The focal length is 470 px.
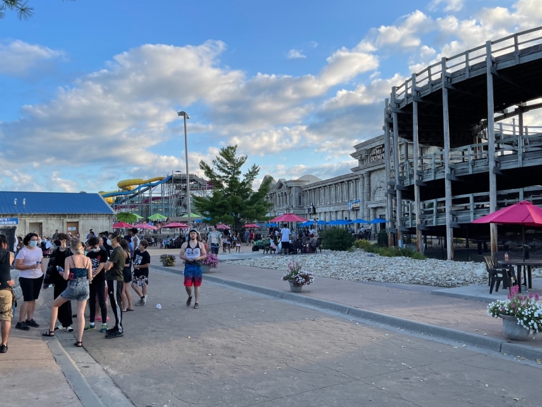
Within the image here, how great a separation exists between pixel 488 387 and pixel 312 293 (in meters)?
7.02

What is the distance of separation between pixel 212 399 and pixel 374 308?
221 inches

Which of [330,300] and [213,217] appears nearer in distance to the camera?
[330,300]

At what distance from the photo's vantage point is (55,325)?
8.89 metres

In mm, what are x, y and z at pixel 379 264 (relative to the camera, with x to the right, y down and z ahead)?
(4345, 2421, 18919)

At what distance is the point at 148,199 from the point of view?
78671 millimetres

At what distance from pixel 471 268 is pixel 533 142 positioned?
13.9 metres

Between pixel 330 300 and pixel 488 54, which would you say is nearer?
pixel 330 300

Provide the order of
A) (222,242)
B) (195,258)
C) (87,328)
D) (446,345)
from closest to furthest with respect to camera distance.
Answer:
1. (446,345)
2. (87,328)
3. (195,258)
4. (222,242)

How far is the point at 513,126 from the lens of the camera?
28771 millimetres

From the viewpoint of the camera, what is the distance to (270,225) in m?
70.7

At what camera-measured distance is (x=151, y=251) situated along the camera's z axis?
124 feet

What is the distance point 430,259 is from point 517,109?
1342 cm

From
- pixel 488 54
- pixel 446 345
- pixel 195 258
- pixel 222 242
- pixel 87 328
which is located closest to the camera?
pixel 446 345

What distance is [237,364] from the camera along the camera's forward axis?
6.27m

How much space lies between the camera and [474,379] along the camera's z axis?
18.4ft

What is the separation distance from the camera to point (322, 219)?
231 feet

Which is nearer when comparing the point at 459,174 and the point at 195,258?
the point at 195,258

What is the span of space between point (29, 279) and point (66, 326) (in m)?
1.06

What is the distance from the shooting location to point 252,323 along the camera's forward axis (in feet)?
29.7

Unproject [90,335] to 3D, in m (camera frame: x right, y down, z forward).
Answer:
(-3.14, 2.29, 8.26)

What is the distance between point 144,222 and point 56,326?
60925 millimetres

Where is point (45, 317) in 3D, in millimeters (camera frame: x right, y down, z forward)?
(-4944, 2500, 10472)
